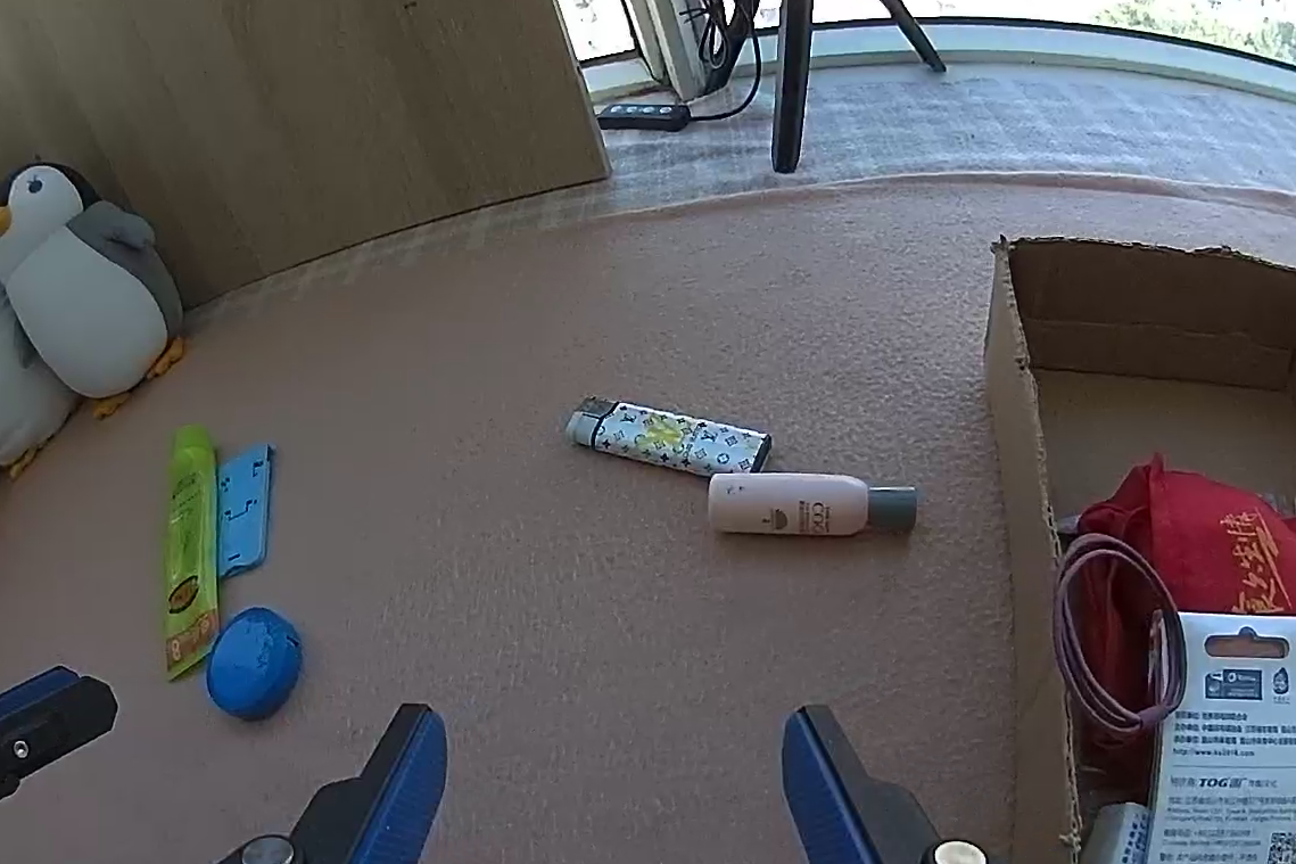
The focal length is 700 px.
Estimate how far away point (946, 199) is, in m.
0.316
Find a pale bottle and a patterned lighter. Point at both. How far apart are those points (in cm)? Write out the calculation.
Pale bottle: at (808, 505), depth ≈ 23.1 cm
Patterned lighter: at (671, 437), depth ≈ 27.0 cm
Offset across the image ≈ 5.1 cm
Depth offset = 27.0 - 23.1 = 3.9 cm
Distance = √(offset across the image² + depth offset²) = √(5.1² + 3.9²) = 6.4 cm
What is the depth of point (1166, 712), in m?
0.129
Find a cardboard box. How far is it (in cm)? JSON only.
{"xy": [1018, 386], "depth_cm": 18.3}
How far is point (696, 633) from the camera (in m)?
0.238
